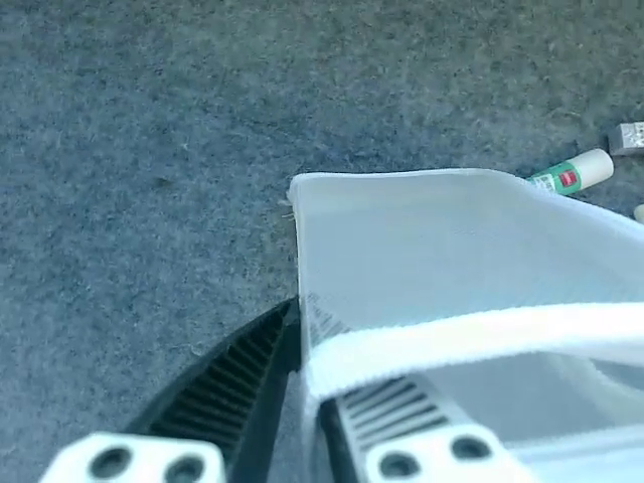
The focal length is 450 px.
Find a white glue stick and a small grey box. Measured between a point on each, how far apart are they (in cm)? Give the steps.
White glue stick: pixel (591, 168), depth ~ 27.3 cm
Small grey box: pixel (627, 136), depth ~ 27.0 cm
Offset across the image ~ 2.7 cm
Depth offset = 27.3 - 27.0 = 0.3 cm
Total distance = sqrt(offset across the image**2 + depth offset**2) = sqrt(2.7**2 + 0.3**2) = 2.7 cm
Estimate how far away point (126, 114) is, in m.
0.31
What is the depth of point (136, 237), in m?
0.29
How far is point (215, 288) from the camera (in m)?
0.29
